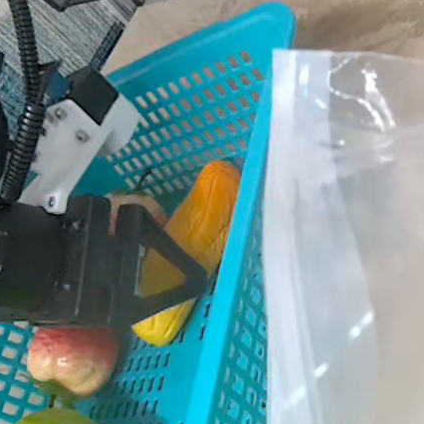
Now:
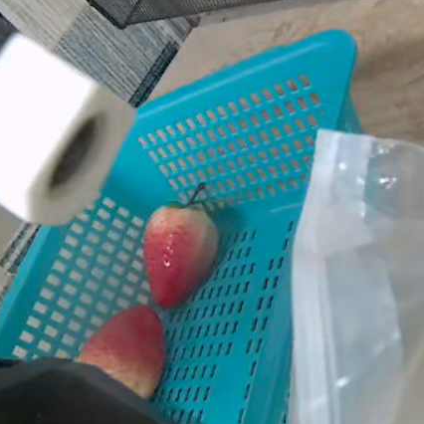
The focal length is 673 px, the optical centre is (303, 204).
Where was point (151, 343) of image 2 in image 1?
[103, 332]
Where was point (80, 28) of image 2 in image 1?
[18, 12]
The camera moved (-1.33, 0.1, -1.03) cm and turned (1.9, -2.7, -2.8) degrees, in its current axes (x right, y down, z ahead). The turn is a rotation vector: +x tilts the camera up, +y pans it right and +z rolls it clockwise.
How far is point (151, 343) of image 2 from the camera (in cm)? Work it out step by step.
In image 1: (103, 332)
Lens distortion: small, but non-square pixels can throw off triangulation
Estimated depth ≈ 47.7 cm
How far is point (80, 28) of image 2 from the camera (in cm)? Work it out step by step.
In image 1: (18, 12)
Lens distortion: small, but non-square pixels can throw off triangulation
Estimated depth ≈ 80.6 cm
